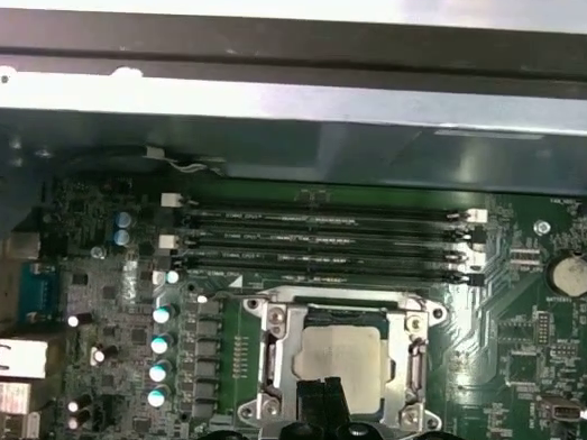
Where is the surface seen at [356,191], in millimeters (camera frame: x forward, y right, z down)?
(228, 32, -15)

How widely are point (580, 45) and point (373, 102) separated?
0.038 metres

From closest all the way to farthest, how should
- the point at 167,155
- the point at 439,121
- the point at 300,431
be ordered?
the point at 439,121, the point at 300,431, the point at 167,155

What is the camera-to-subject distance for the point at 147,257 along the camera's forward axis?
0.229 metres

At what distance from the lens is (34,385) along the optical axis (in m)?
0.201

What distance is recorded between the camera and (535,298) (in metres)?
0.226

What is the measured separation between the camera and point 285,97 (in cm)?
8.1

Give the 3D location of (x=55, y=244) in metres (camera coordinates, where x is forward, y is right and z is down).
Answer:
(0.223, -0.120, 0.012)

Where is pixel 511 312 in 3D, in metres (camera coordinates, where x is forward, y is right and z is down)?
(0.226, 0.111, 0.047)

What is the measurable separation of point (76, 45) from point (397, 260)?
179 millimetres

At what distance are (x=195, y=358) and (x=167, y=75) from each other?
0.174m

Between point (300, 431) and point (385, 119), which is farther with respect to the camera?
point (300, 431)

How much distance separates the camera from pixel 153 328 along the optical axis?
0.745 feet

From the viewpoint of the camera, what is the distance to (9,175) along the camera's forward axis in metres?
0.167

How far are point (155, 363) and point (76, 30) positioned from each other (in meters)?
0.182

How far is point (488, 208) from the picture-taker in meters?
0.228

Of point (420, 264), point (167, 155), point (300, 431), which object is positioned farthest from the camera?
point (420, 264)

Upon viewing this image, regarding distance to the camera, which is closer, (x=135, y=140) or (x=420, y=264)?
(x=135, y=140)

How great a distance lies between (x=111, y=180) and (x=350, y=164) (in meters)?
0.128

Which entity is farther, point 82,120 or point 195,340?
point 195,340

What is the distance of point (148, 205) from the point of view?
0.231 metres

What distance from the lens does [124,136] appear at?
16.3 centimetres

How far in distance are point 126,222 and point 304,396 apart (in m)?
0.130
